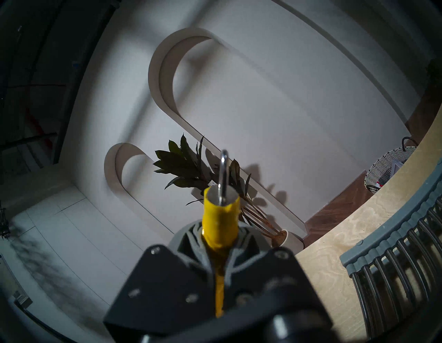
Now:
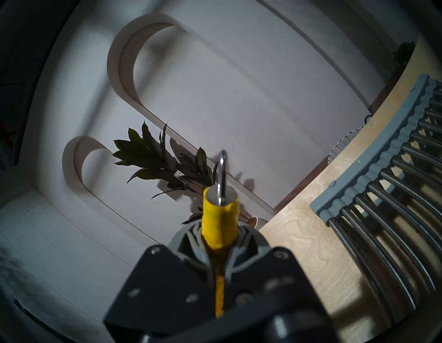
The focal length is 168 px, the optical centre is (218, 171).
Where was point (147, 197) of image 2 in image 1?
[182, 203]
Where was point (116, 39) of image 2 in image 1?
[156, 52]
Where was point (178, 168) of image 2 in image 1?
[212, 178]
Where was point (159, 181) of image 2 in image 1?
[193, 189]
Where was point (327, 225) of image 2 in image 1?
[350, 276]
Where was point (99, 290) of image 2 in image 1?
hidden
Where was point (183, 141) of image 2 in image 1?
[218, 152]
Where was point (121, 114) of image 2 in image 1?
[161, 124]
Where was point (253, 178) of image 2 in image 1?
[286, 190]
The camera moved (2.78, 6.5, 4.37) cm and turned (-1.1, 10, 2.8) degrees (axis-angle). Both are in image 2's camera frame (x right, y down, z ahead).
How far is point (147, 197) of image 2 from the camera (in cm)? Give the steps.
Same point in image 1: (182, 203)
Lens distortion: small
With the camera's turn undone = (182, 203) rotated by (1.1, -10, -2.8) degrees = (152, 204)
Shift in y = 204 - 197 = 7 px, too small to triangulate
Estimated depth ≈ 185.0 cm
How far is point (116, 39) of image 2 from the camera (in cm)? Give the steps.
Same point in image 1: (156, 52)
Lens distortion: too large to triangulate
Estimated depth ≈ 122.1 cm
